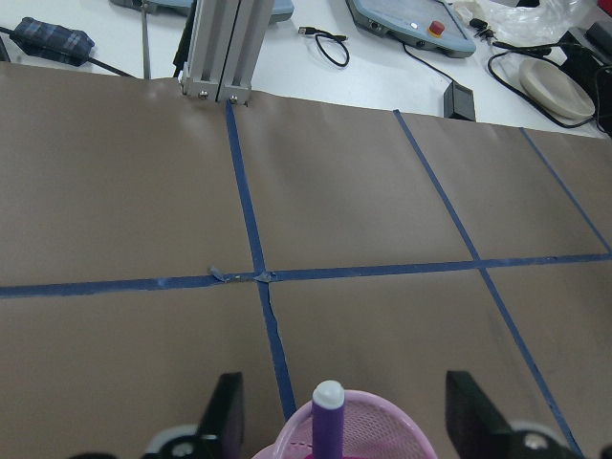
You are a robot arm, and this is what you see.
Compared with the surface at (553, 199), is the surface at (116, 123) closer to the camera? Yes.
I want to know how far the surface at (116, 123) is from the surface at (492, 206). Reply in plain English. From the surface at (116, 123) to the surface at (492, 206) it is 0.431 meters.
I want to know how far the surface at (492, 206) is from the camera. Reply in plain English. From the viewpoint of this photo, the surface at (492, 206) is 0.543 meters away.
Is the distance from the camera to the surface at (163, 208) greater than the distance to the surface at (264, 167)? No.
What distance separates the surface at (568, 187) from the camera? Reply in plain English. The range from the camera to the surface at (568, 187) is 0.637 meters.
